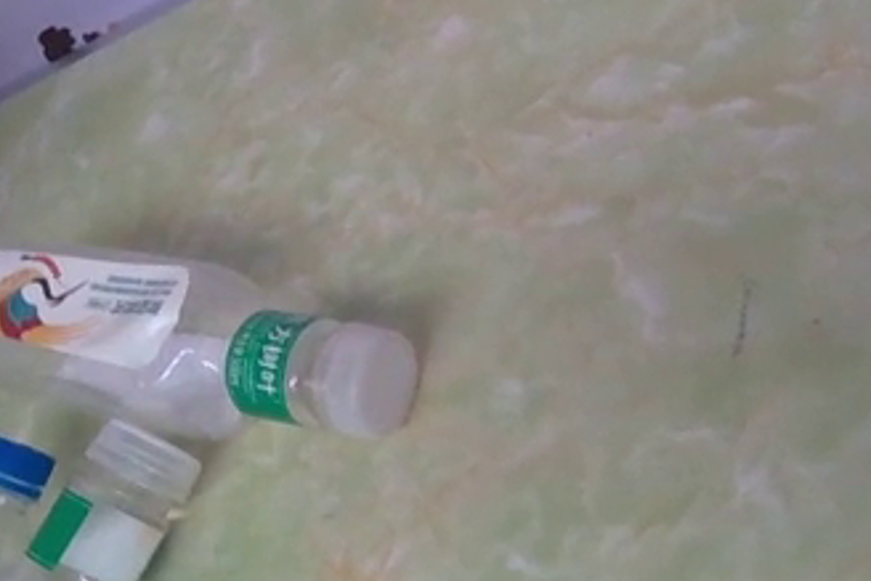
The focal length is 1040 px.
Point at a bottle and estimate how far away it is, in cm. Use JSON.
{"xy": [179, 348], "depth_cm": 37.7}
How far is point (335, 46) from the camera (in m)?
0.499
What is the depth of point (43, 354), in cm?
39.8
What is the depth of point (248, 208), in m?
0.478
